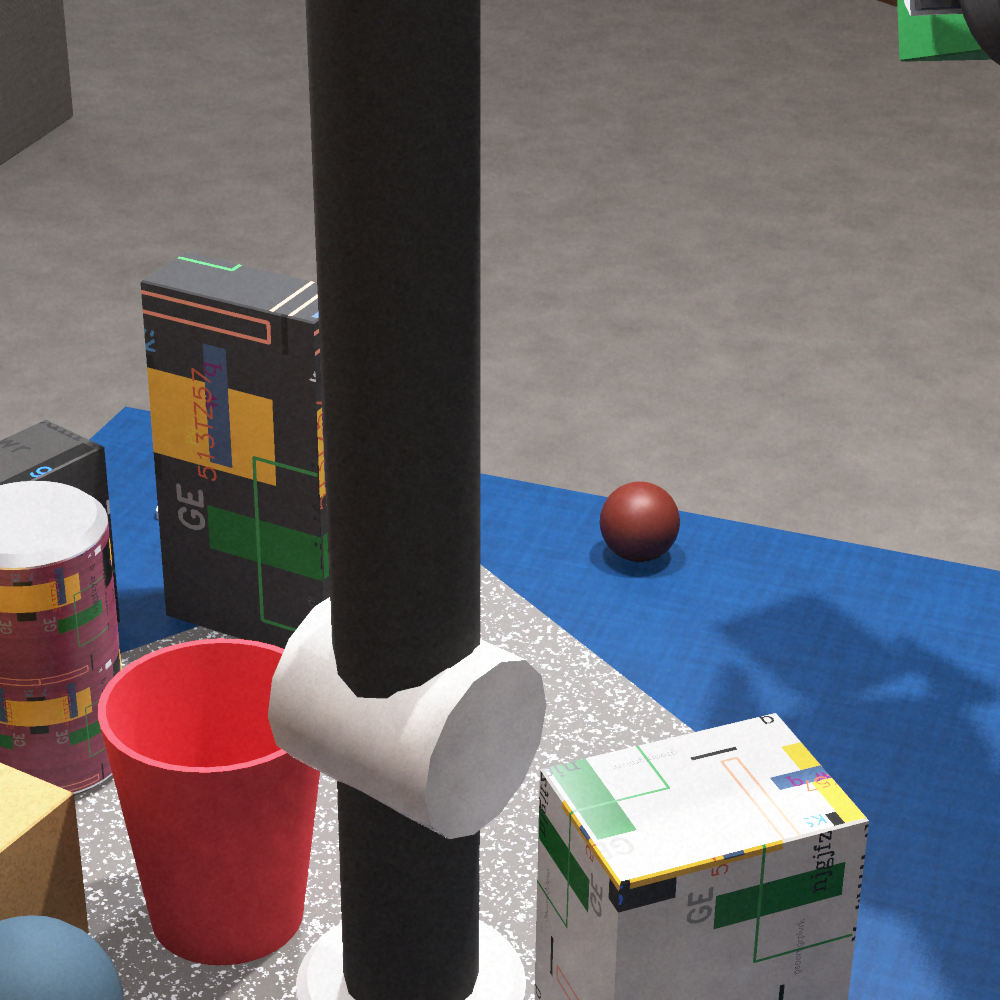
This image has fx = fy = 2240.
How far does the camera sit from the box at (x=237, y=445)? The depth is 99.7cm.
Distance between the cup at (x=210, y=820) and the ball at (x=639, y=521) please Approximately 34.7cm.
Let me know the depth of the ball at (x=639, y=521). Close to 109.3cm.
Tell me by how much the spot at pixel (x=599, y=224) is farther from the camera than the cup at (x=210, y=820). The spot at pixel (x=599, y=224) is farther by 237.4cm.
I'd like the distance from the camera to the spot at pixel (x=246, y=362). 97.2cm or so.
